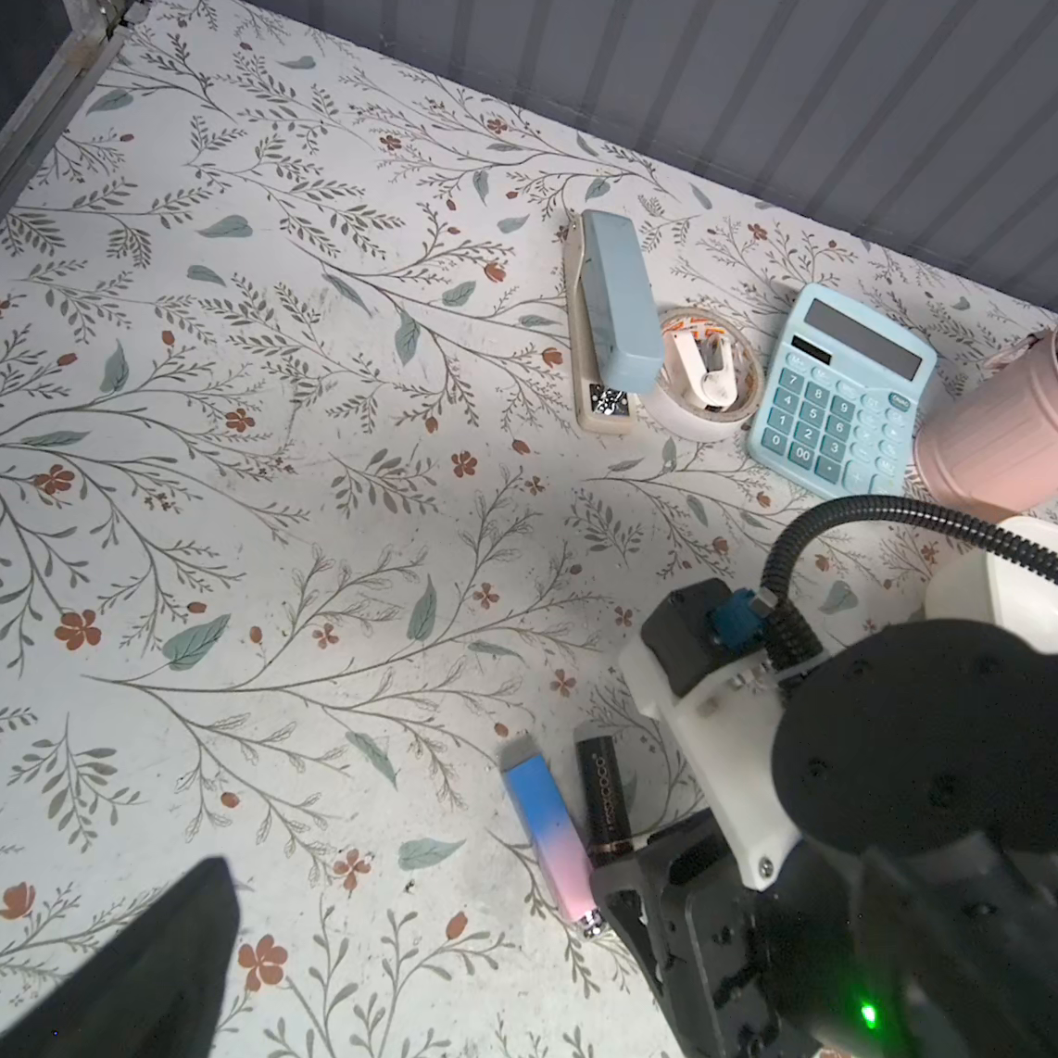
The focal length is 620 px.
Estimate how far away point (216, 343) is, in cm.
36.4
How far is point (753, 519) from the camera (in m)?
0.422
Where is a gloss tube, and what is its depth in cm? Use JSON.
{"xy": [532, 784], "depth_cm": 29.9}
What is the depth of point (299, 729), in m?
0.299
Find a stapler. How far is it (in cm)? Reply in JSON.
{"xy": [611, 317], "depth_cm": 37.2}
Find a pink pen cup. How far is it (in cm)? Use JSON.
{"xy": [1013, 448], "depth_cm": 42.0}
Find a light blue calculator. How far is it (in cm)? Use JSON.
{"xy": [852, 367], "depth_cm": 47.0}
